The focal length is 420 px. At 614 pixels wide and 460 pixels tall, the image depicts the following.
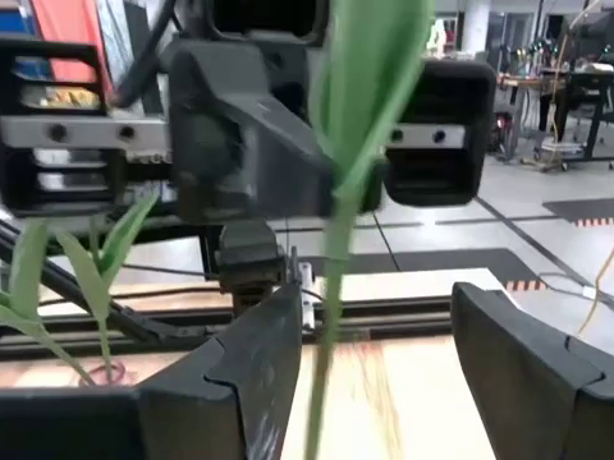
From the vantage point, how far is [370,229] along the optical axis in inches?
118.23

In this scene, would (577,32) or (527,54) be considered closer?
(577,32)

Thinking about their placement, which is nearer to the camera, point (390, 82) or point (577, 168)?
point (390, 82)

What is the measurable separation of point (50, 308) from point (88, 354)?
129mm

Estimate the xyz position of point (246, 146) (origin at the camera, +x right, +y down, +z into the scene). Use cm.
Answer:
(-1.8, -2.6, 12.9)

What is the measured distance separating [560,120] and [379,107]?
532.9cm

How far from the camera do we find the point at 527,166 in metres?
4.344

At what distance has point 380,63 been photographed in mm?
78

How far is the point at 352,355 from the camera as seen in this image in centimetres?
55.1

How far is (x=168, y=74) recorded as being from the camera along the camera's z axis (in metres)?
0.130

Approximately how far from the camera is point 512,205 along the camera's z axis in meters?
3.342

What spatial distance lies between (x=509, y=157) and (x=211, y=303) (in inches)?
187.19

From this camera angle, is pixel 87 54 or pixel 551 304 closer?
pixel 87 54

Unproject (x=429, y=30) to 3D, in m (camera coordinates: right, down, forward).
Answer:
(0.023, -0.037, 0.075)

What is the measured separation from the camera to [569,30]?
12.823 ft

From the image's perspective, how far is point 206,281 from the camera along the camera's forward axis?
28.46 inches

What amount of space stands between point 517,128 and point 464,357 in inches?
209.27

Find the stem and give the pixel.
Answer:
(331, 318)
